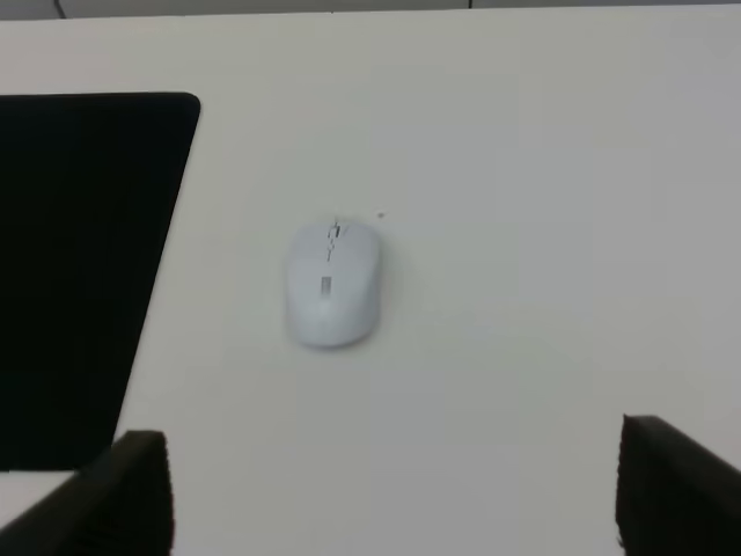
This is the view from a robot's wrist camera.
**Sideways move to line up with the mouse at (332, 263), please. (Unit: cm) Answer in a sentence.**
With respect to the gripper tips, the lateral displacement of the mouse at (332, 263) is 1.8cm left.

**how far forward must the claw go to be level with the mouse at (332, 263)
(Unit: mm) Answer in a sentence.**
Projected onto the approach axis, the distance from the fingertips to the mouse at (332, 263) comes to 302mm.

